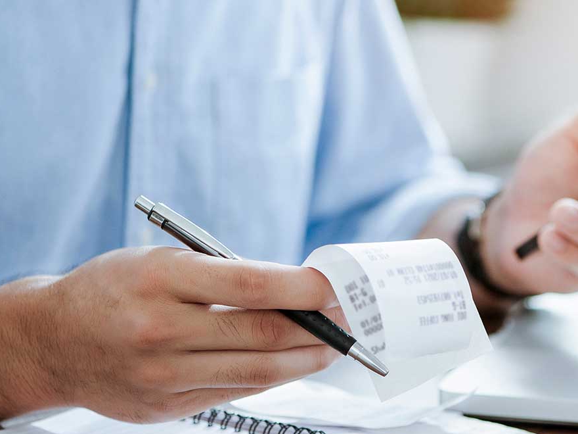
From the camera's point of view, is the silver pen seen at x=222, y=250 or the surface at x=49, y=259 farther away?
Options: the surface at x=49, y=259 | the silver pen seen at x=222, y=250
the surface at x=49, y=259
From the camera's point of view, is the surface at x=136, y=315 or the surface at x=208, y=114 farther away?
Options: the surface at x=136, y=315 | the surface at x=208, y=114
the surface at x=208, y=114
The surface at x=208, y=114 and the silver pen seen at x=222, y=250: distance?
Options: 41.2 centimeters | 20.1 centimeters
41.2 centimeters
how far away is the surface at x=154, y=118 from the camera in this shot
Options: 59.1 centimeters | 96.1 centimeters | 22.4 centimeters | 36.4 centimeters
96.1 centimeters
